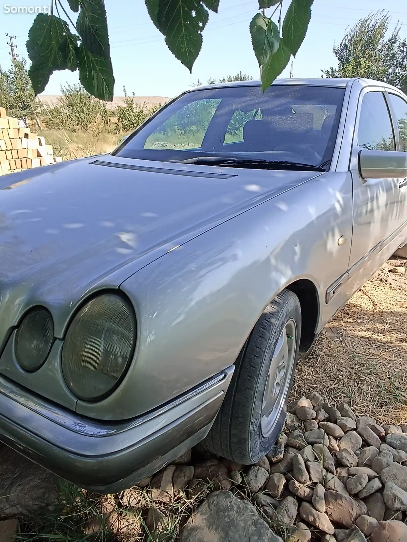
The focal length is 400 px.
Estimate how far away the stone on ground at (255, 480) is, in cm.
160.3
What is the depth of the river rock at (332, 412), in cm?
197.5
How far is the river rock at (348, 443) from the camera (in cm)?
181.8
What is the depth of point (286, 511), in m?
1.480
